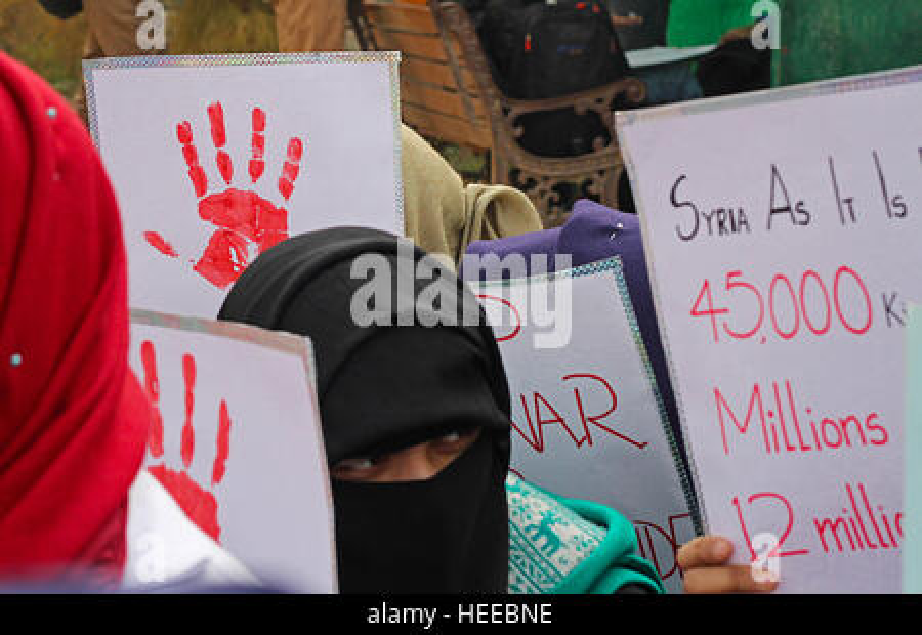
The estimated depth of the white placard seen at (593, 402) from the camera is 171.3 cm.
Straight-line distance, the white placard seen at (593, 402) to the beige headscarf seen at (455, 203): 66.6 cm.
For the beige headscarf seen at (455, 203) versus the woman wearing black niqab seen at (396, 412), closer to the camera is the woman wearing black niqab.
